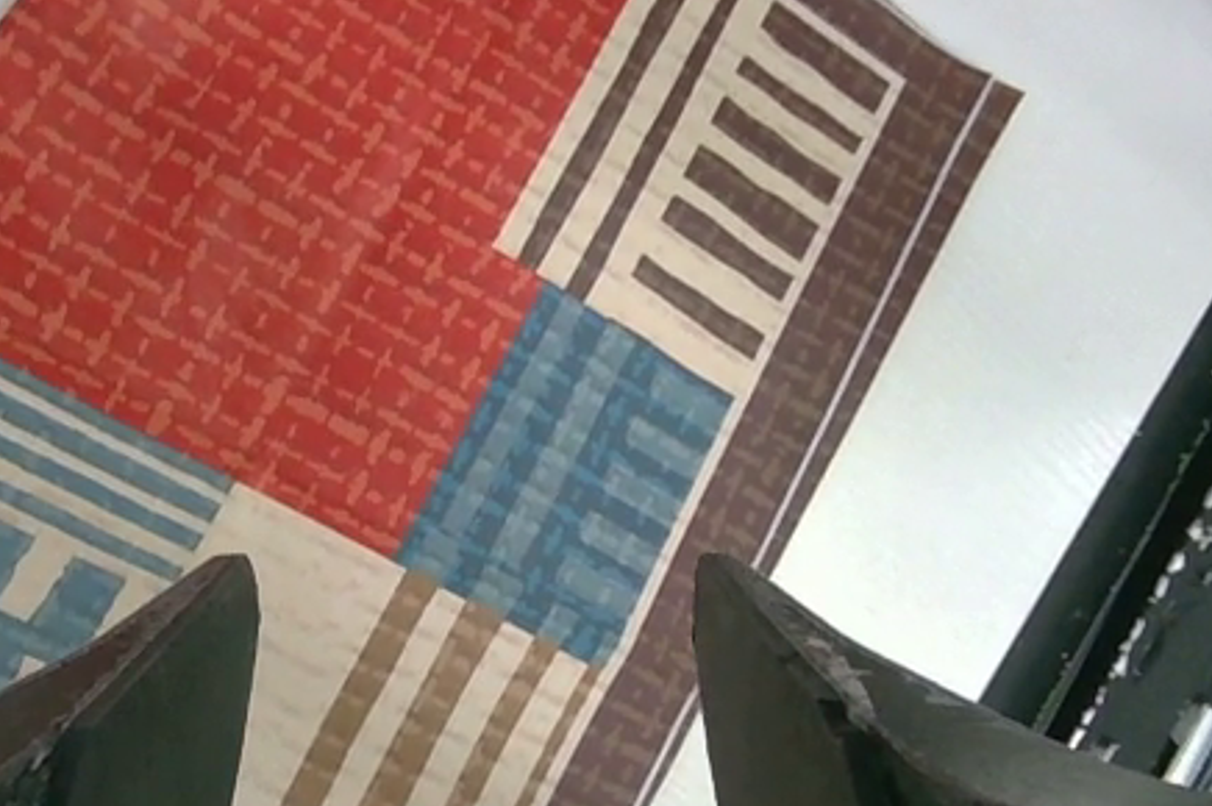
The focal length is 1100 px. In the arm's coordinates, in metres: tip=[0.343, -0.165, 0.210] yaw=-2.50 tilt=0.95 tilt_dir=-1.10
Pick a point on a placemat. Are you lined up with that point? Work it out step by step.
Placemat: pixel (332, 298)
Where the gripper would land if lowered vertically: (297, 551)
Gap right in the image ≈ 0.010 m
Gap up in the image ≈ 0.077 m
Image right, in the arm's axes = (cos(yaw), sin(yaw)) = (cos(-2.50), sin(-2.50)) = (-0.801, -0.598)
Image up, in the arm's axes = (-sin(yaw), cos(yaw)) = (0.598, -0.801)
Move = gap right × image right + gap up × image up = 0.010 × (-0.801, -0.598) + 0.077 × (0.598, -0.801) = (0.038, -0.068) m
Goal = tip + move = (0.343, -0.165) + (0.038, -0.068) = (0.381, -0.233) m
Distance to move = √(0.038² + (-0.068)²) = 0.078 m
Lined up (within 0.02 m)? 0.078 ≥ 0.02, so no
